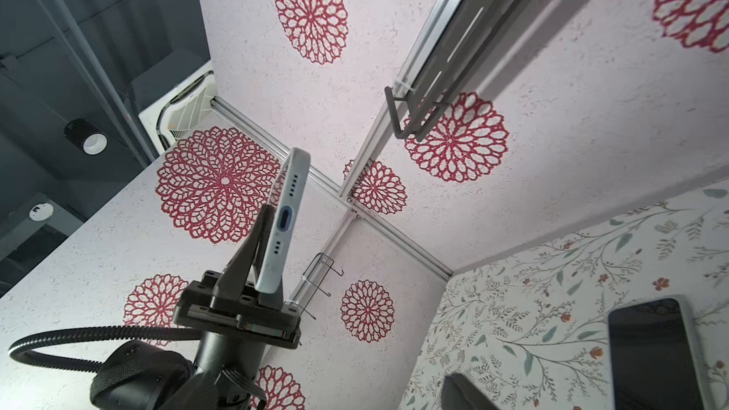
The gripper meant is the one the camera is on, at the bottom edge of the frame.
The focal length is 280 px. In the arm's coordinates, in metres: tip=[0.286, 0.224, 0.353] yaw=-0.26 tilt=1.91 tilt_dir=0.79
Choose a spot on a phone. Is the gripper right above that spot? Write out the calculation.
Phone: at (290, 182)
Where the gripper would land: below the picture
Gap right in the picture ≈ 0.054 m
Gap up in the picture ≈ 0.036 m
Picture right, in the arm's axes = (cos(yaw), sin(yaw)) = (cos(-0.26), sin(-0.26)) = (0.966, -0.257)
Picture up, in the arm's axes = (-sin(yaw), cos(yaw)) = (0.257, 0.966)
Move = gap right × picture right + gap up × picture up = 0.054 × (0.966, -0.257) + 0.036 × (0.257, 0.966) = (0.061, 0.021) m
Goal = tip + move = (0.286, 0.224) + (0.061, 0.021) = (0.347, 0.245) m
Length of the move = √(0.061² + 0.021²) = 0.065 m
Lined up (within 0.02 m)? 0.065 ≥ 0.02, so no
